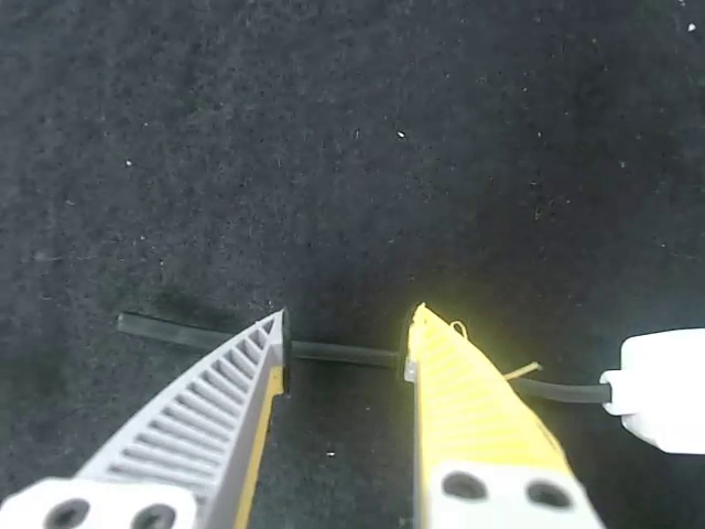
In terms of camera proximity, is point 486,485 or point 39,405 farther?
point 39,405

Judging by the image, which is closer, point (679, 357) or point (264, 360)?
point (264, 360)

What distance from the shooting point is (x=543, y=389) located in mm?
140

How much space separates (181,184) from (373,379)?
75 mm

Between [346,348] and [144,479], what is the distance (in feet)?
0.23

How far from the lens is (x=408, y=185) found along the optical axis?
0.14m

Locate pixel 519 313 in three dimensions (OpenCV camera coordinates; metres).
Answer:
(0.051, 0.016, 0.142)

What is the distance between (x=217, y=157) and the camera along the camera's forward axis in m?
0.14

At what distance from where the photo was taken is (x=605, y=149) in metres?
0.14

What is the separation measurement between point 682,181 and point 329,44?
0.11 metres

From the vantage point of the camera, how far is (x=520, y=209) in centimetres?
14.2

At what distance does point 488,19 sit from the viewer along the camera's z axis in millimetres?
141

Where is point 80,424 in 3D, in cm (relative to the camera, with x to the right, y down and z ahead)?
(-6.9, 4.5, 13.5)

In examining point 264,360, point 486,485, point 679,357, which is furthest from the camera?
point 679,357

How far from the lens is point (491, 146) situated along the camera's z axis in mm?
141

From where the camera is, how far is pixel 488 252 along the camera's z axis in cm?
14.1

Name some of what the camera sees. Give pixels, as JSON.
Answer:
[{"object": "black cable", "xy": [165, 327]}]

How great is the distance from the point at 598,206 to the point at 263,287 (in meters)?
0.10
